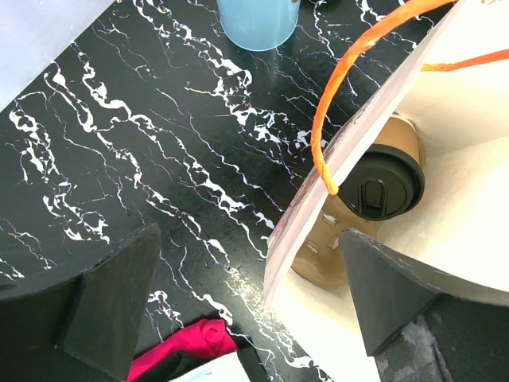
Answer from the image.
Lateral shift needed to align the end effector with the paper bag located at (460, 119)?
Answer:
7.7 inches to the right or so.
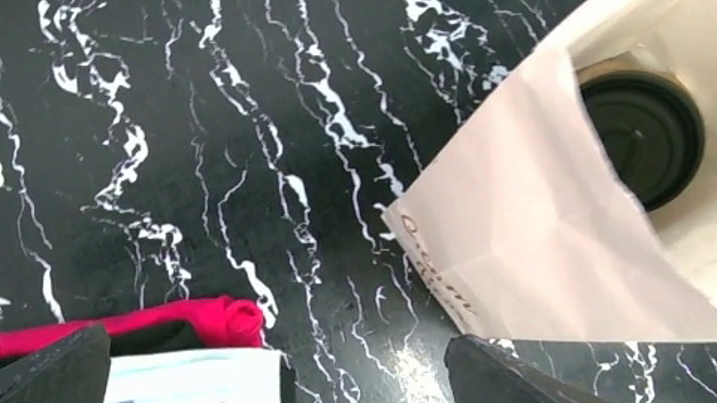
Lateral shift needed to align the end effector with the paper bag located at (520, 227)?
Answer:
4.0 inches to the right or so.
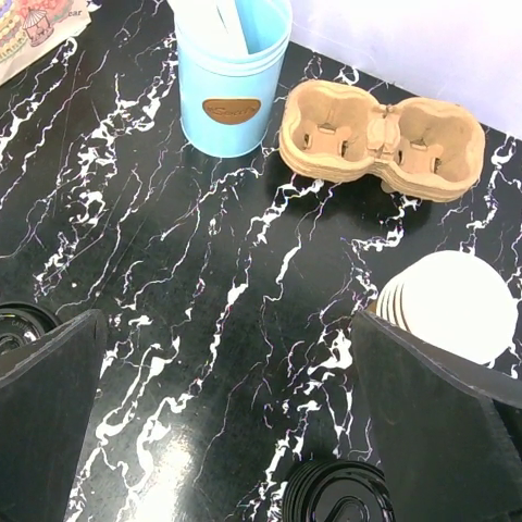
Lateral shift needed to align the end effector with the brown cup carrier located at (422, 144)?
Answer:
8.8 inches to the right or so.
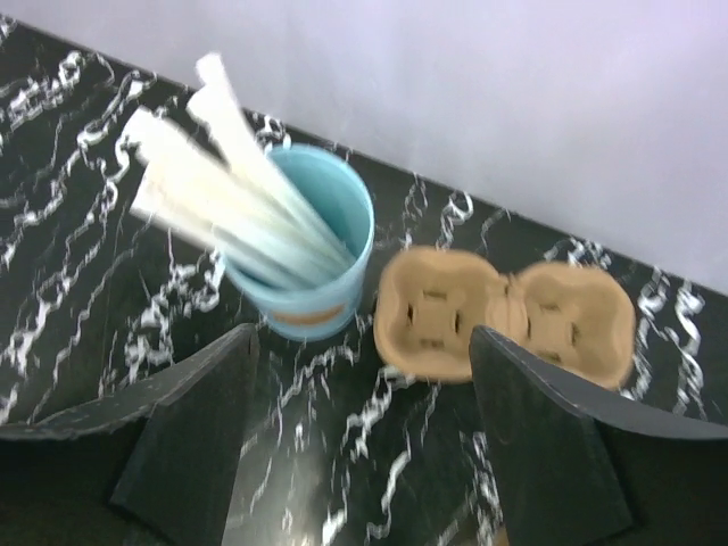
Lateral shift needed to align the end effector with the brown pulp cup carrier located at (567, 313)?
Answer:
7.3 inches to the right or so.
